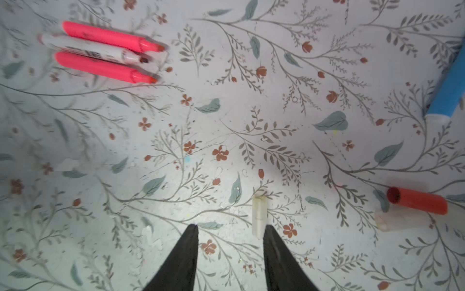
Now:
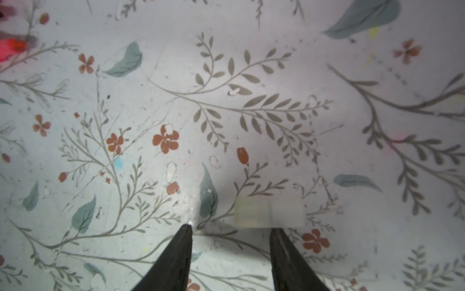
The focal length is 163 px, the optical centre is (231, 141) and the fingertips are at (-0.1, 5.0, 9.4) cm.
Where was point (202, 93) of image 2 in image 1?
[247, 135]
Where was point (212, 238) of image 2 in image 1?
[232, 217]
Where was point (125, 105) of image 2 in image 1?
[202, 128]
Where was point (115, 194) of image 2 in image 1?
[179, 177]
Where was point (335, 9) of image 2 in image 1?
[320, 116]
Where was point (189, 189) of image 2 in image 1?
[226, 184]
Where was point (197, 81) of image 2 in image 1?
[246, 128]
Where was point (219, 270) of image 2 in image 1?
[231, 238]
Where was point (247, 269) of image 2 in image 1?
[248, 240]
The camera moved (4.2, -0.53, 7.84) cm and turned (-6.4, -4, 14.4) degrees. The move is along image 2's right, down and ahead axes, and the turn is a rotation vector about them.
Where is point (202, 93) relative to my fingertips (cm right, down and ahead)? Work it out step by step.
Same point in image 1: (247, 135)
Lens distortion: small
Corrected for the turn = (247, 135) rotated by (6.4, 4, -14.4) degrees = (254, 111)
Shift in x = 254 − 202 = 52 px
Pixels from centre = 254 − 231 = 23 px
Depth = (focal length × move right − pixels from centre × move ahead) / shift = (163 × 4.2 − 23 × 7.84) / 52 = (684.6 − 180.32) / 52 = 504.28 / 52 = 9.7 cm
Right of the camera ≈ -1.7 cm
Down from the camera ≈ -2.7 cm
Offset = (right, down, depth) − fingertips = (-1.7, -2.7, 9.7) − (-0.1, 5.0, 9.4) = (-1.6, -7.7, 0.3) cm
Between the fingers? no
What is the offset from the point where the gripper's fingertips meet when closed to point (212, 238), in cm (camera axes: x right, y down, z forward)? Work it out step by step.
Same point in image 1: (232, 217)
Lens distortion: small
Corrected for the turn = (232, 217) rotated by (6.4, 4, -14.4) degrees = (259, 193)
Shift in x = 259 − 212 = 47 px
Pixels from centre = 259 − 231 = 28 px
Depth = (focal length × move right − pixels from centre × move ahead) / shift = (163 × 4.2 − 28 × 7.84) / 47 = (684.6 − 219.52) / 47 = 465.08 / 47 = 9.9 cm
Right of the camera ≈ -1.1 cm
Down from the camera ≈ 5.6 cm
Offset = (right, down, depth) − fingertips = (-1.1, 5.6, 9.9) − (-0.1, 5.0, 9.4) = (-1.0, 0.6, 0.5) cm
Between the fingers? yes
